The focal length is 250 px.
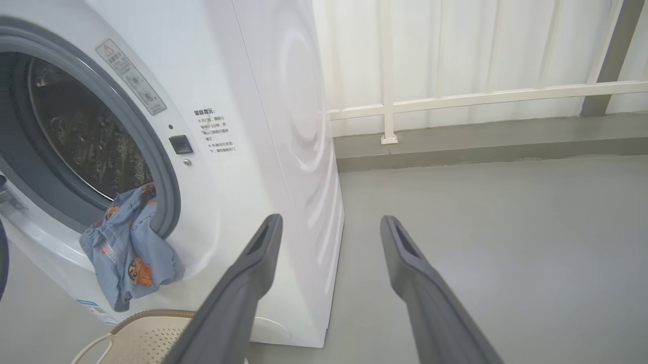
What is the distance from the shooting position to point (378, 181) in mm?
1066

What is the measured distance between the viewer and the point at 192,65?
219 mm

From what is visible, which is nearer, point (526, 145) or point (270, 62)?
point (270, 62)

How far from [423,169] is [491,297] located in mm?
642

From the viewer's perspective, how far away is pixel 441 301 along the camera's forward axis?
0.068 m

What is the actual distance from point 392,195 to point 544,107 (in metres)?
0.826

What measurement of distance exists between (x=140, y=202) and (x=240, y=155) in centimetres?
29.3

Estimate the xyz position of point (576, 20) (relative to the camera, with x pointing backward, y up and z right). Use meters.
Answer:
(-0.828, 0.663, 0.914)

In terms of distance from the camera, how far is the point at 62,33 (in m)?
0.236

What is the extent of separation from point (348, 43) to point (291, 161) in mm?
885

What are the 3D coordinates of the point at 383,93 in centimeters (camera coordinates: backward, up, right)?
(-108.5, 48.4, 26.1)

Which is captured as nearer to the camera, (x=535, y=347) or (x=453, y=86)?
(x=535, y=347)

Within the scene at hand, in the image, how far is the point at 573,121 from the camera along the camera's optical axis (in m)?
1.032

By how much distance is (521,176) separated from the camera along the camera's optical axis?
89.5 cm

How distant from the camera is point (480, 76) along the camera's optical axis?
0.991 metres

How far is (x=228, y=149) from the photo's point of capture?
263 millimetres

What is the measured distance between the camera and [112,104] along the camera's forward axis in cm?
27.1

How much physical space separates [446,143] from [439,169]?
12.7cm

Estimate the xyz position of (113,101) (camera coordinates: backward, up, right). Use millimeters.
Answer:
(-270, 115, -237)

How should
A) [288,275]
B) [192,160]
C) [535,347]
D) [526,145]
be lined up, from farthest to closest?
[526,145], [535,347], [288,275], [192,160]

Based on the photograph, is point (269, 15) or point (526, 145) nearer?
point (269, 15)

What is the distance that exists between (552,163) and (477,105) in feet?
1.289

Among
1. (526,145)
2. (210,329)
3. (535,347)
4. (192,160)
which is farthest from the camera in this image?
(526,145)
